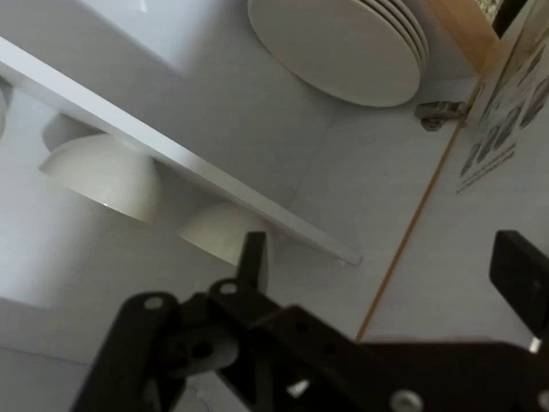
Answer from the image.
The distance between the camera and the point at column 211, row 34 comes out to 63.2 centimeters.
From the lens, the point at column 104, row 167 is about 44.1 centimeters away.
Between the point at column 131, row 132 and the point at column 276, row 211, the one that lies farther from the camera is the point at column 276, row 211.
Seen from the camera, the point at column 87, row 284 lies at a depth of 62.5 centimeters.
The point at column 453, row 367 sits 8.6 centimeters from the camera.
